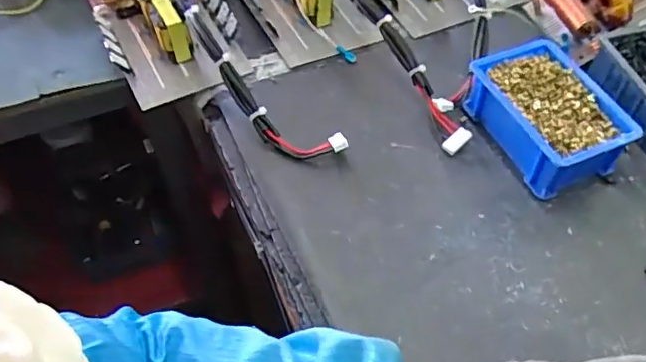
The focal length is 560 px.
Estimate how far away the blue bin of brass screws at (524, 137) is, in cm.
54.2
